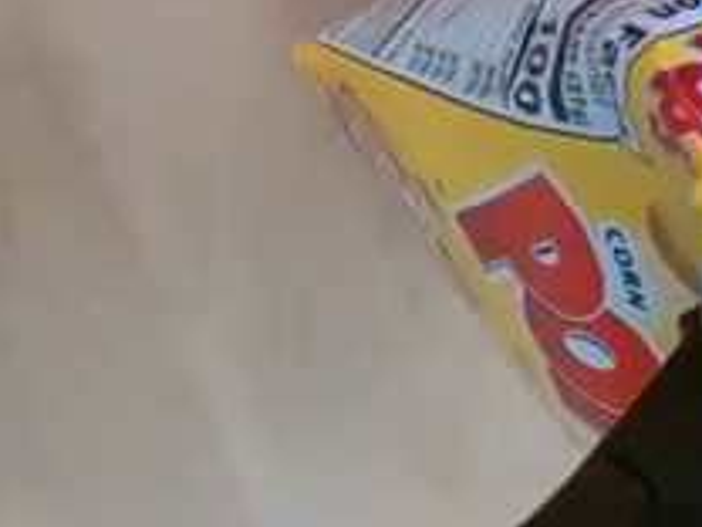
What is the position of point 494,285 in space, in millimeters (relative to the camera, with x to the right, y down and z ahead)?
(16, 3, 126)

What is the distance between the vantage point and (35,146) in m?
0.235

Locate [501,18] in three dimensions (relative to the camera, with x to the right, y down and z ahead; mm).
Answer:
(16, -26, 117)

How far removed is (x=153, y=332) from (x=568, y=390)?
14.0 cm

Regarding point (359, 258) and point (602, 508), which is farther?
point (359, 258)

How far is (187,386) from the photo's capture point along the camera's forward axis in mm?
251

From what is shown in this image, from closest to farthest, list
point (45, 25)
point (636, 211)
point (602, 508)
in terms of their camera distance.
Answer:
point (602, 508) → point (636, 211) → point (45, 25)

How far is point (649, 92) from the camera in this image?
0.090 meters

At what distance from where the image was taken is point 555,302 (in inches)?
4.58

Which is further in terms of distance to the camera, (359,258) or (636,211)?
(359,258)

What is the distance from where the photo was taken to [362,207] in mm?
249

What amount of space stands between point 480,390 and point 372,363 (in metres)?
0.027

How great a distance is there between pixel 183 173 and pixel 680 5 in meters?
0.159

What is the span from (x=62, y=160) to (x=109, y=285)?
0.088ft

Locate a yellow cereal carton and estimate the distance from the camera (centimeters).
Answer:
[642,167], 9.3 centimeters

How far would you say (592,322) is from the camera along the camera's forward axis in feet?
0.366

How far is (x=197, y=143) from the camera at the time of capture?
24.0 cm

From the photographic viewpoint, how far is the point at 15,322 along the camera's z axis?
0.242 metres
